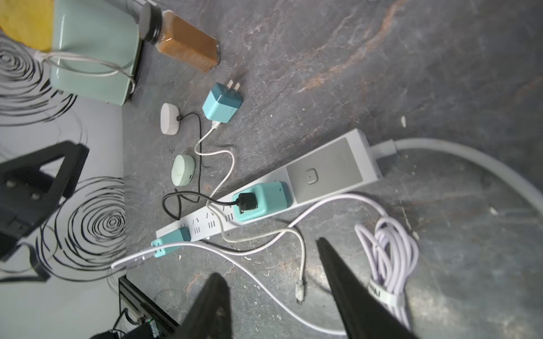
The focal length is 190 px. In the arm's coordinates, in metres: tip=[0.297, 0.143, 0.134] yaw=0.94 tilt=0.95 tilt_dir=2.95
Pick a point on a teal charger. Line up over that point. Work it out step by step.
Teal charger: at (258, 200)
Going straight down, the gripper lands at: (334, 261)
Error right in the image: about -0.054 m
Error up in the image: about 0.052 m
Image right, in the arm's axes = (cos(yaw), sin(yaw)) = (cos(0.94), sin(0.94)) = (0.590, 0.808)
Image up, in the arm's axes = (-sin(yaw), cos(yaw)) = (-0.808, 0.590)
Move = error right * image right + error up * image up = -0.054 * (0.590, 0.808) + 0.052 * (-0.808, 0.590) = (-0.074, -0.013) m
New position = tip + move = (0.297, 0.143) + (-0.074, -0.013) = (0.223, 0.130) m
Distance to move = sqrt((-0.074)^2 + (-0.013)^2) = 0.075 m
Lined up before moving (within 0.02 m)? 0.075 >= 0.02, so no
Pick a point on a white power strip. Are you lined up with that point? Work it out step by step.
White power strip: at (323, 170)
Going straight down, the gripper lands at: (334, 261)
Error right in the image: about 0.007 m (measured in the arm's xy plane; from this camera angle, the point appears left of the landing spot)
Error up in the image: about 0.078 m
Image right, in the arm's axes = (cos(yaw), sin(yaw)) = (cos(0.94), sin(0.94)) = (0.590, 0.808)
Image up, in the arm's axes = (-sin(yaw), cos(yaw)) = (-0.808, 0.590)
Move = error right * image right + error up * image up = 0.007 * (0.590, 0.808) + 0.078 * (-0.808, 0.590) = (-0.059, 0.052) m
New position = tip + move = (0.297, 0.143) + (-0.059, 0.052) = (0.238, 0.195) m
Distance to move = sqrt((-0.059)^2 + 0.052^2) = 0.079 m
Lined up (within 0.02 m)? 0.079 >= 0.02, so no
